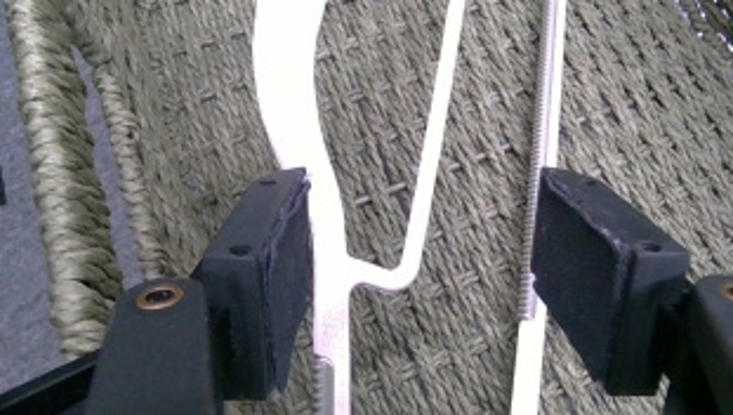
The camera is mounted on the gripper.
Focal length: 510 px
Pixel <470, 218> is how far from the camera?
About 20.7 centimetres.

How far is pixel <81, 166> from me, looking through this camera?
About 10.3 centimetres.

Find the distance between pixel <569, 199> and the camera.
About 9.4 centimetres.

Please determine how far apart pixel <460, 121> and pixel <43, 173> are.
About 16.3 centimetres.

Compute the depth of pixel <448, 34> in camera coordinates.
About 23.4 centimetres.

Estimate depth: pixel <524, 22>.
About 23.8 centimetres.

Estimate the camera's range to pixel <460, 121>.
About 22.1 centimetres.

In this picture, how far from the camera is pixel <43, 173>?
About 9.7 centimetres.

